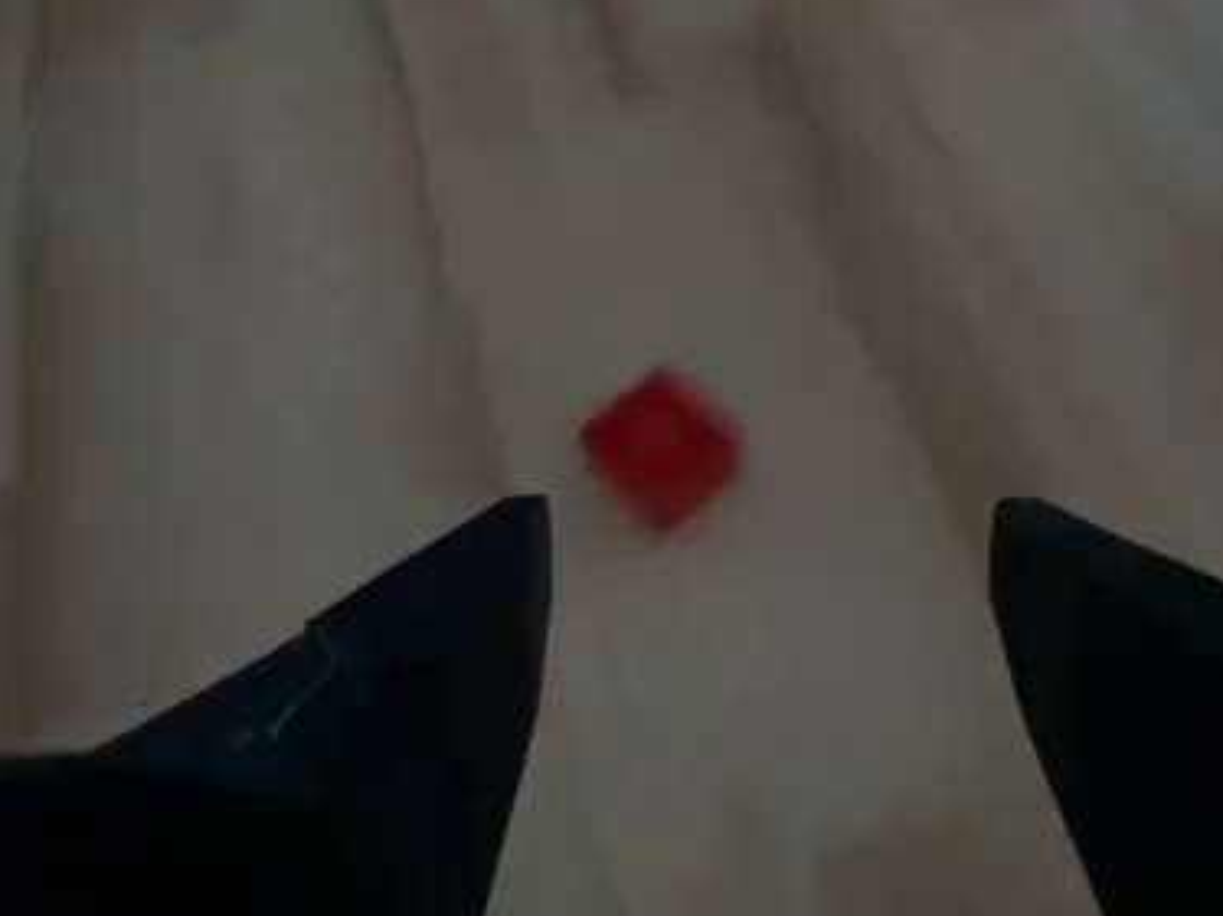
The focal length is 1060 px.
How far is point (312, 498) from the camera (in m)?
0.30
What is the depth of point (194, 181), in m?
0.37
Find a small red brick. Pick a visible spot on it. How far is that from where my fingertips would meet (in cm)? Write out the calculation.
Where the fingertips would meet: pixel (785, 538), depth: about 10.9 cm
Small red brick: pixel (658, 440), depth: about 27.8 cm
Forward = object depth - fingertip depth = 27.8 - 10.9 = 16.9 cm
Right of the fingertips: about -1.7 cm
Down from the fingertips: about 0.3 cm
Straight-line distance = sqrt(forward^2 + right^2 + down^2) = sqrt(16.9^2 + (-1.7)^2 + 0.3^2) = 17.0 cm
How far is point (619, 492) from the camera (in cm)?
27.5
